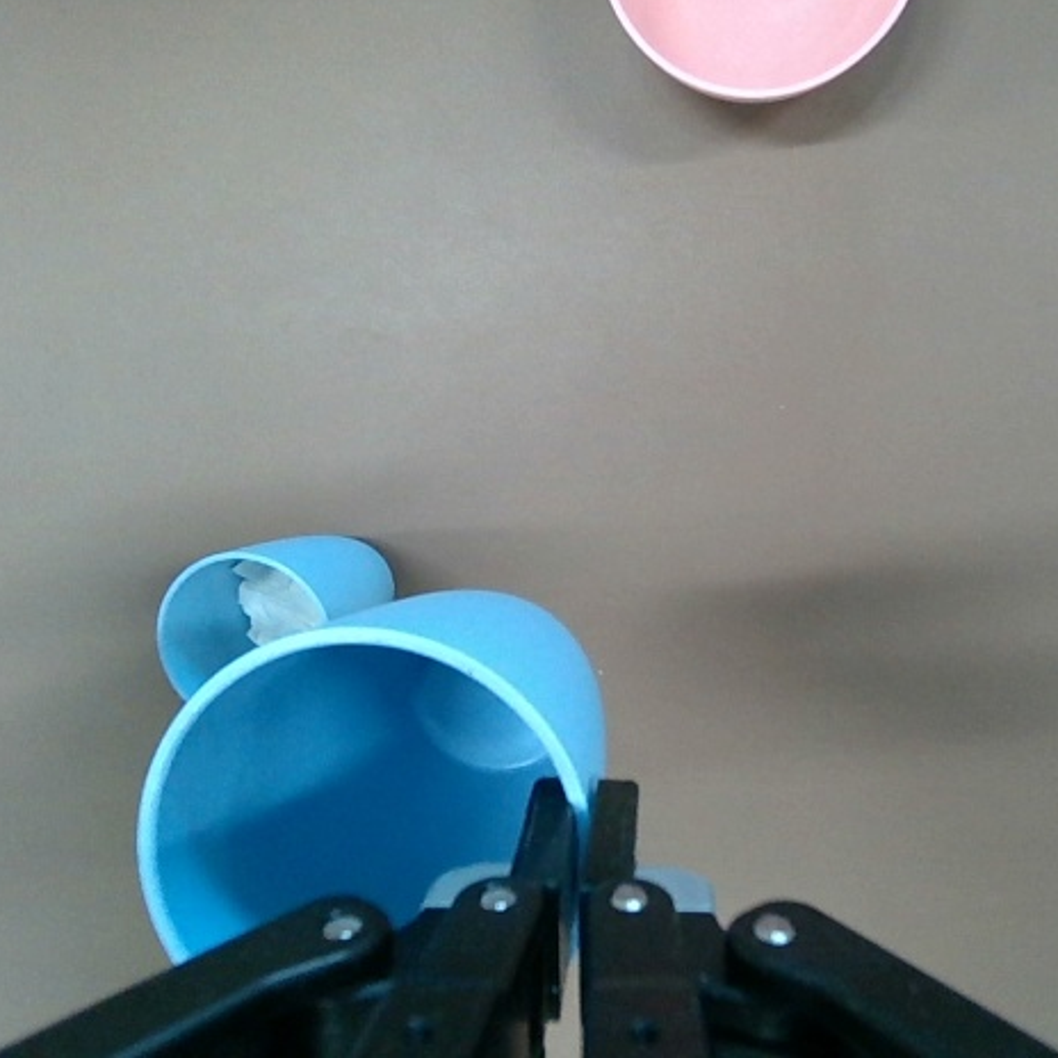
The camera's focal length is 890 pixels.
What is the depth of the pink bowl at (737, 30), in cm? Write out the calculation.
Real span ~ 10.5 cm
Opposite edges: (630, 33), (885, 33)
Span in pixels = 885 - 630 = 255 px
Distance = focal length * real span / span in pixels = 890 * 10.5 / 255 = 36.6 cm
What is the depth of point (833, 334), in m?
0.43
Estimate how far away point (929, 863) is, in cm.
47.3
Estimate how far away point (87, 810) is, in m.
0.51
